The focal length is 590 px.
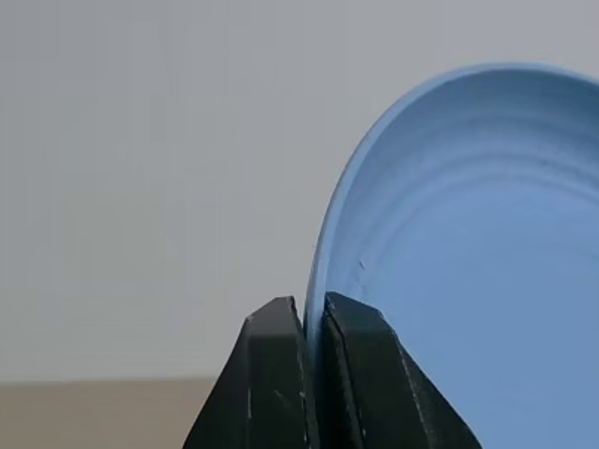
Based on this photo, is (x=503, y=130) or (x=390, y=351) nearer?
(x=390, y=351)

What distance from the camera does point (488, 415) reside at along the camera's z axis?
0.130 m

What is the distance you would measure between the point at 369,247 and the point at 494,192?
0.051 metres

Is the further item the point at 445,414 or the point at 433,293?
the point at 433,293

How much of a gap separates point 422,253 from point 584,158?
0.249 ft

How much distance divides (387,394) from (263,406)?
0.049 ft

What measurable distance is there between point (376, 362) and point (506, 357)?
0.256 feet

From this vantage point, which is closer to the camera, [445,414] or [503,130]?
[445,414]

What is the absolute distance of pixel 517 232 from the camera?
0.160 meters

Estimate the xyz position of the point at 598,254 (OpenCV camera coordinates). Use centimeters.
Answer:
(8.6, 0.9, 17.4)

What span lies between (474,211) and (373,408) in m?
0.097

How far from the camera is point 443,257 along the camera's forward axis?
0.470 feet

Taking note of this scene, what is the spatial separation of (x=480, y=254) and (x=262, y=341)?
9.0 cm

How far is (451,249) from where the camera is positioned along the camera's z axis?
14.6cm

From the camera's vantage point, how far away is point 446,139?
153mm

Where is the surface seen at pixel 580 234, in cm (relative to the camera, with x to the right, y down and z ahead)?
(8.0, 0.3, 17.3)

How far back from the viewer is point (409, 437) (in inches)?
2.55

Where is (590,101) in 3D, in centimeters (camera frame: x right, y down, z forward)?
(8.6, -3.6, 18.2)

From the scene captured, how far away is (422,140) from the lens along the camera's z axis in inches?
5.76

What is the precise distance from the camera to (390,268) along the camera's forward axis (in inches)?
5.20

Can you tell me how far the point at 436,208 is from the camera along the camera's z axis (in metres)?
0.148
